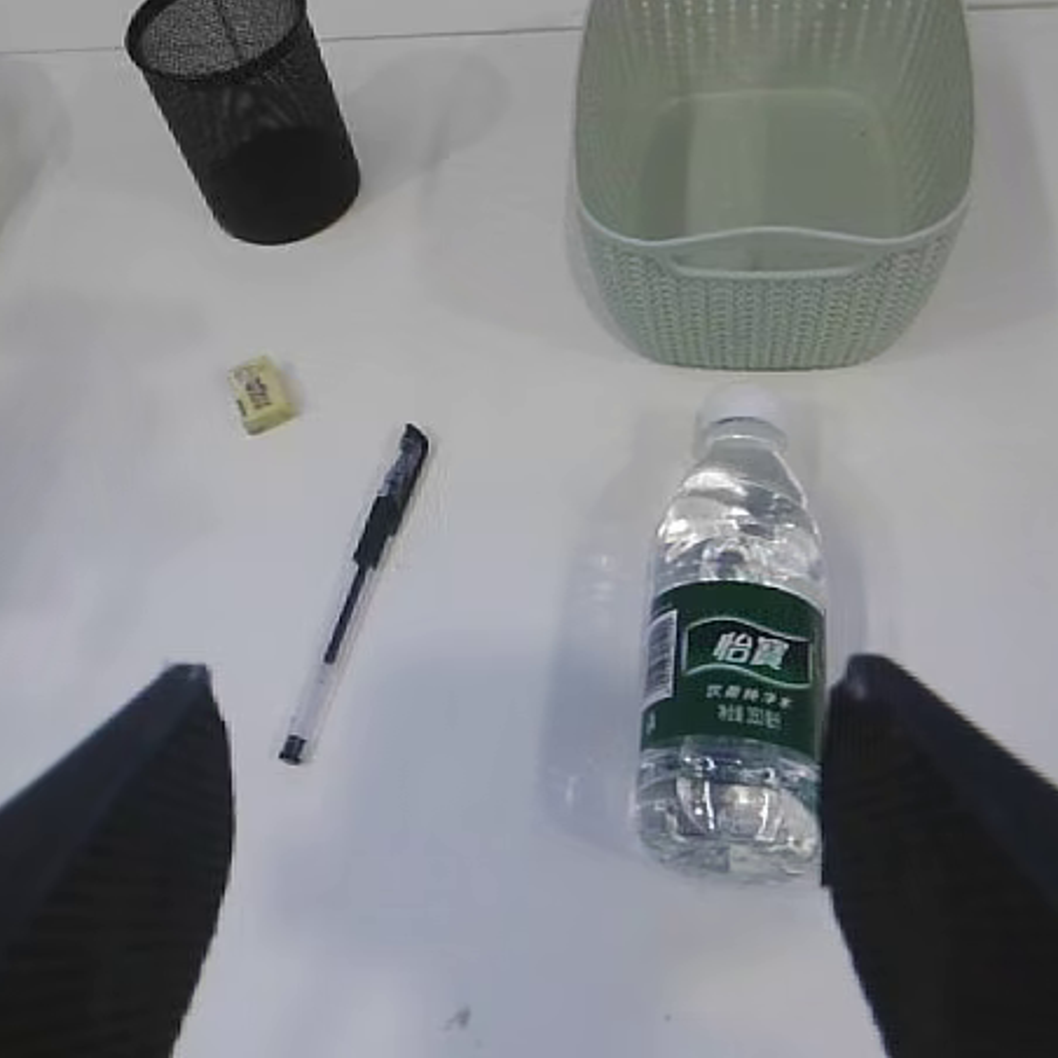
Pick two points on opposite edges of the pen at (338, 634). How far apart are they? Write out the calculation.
Real size ≈ 14.5 cm
Endpoints: (287, 762), (419, 432)
Size in the image = √((419 - 287)² + (762 - 432)²) = 355 px
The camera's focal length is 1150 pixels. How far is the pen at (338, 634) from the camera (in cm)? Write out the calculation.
Depth = focal length · real size / size in the image = 1150 · 14.5 / 355 = 47.0 cm
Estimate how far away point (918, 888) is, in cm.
9.5
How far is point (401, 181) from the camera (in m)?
0.587
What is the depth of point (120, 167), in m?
0.623
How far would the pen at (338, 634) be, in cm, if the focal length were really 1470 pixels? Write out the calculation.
Depth = focal length · real size / size in the image = 1470 · 14.5 / 355 = 60.0 cm
